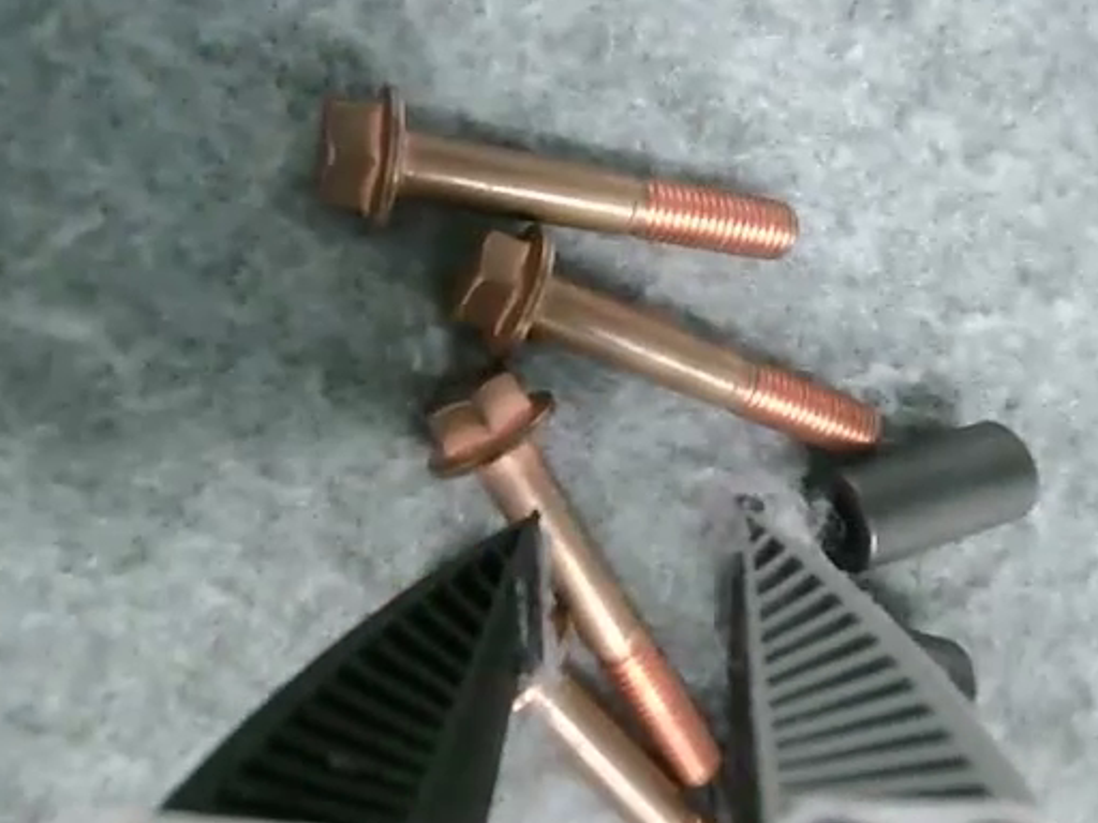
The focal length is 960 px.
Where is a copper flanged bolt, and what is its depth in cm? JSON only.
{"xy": [374, 161], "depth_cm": 12.7}
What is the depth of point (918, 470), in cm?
15.5
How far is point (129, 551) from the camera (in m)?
0.13
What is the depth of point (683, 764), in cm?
14.8
